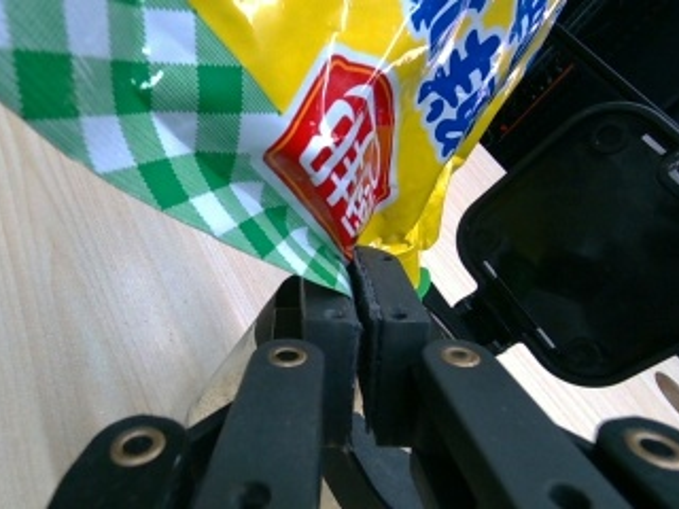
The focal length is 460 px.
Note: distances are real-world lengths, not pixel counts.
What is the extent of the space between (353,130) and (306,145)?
0.011 meters

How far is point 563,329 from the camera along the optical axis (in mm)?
157

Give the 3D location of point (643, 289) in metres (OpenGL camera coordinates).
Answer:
(0.091, -0.011, -0.145)

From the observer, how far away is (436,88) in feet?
0.309

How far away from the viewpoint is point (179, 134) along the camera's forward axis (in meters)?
0.063

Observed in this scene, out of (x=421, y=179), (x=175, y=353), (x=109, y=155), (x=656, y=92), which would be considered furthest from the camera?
(x=656, y=92)

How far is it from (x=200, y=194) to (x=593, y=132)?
0.133m

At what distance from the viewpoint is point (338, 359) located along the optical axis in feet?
0.264

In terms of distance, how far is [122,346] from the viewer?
177 mm

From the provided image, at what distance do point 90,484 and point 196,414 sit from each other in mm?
124

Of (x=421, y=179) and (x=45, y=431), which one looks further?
(x=45, y=431)

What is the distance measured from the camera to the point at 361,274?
95mm

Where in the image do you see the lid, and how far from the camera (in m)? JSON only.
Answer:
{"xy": [612, 249], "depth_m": 0.150}

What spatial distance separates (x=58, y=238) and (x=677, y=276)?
22.6 centimetres

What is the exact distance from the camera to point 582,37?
1856mm

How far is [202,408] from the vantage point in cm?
16.4

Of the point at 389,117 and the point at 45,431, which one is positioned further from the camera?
the point at 45,431

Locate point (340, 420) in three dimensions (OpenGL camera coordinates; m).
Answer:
(0.000, -0.030, -0.082)
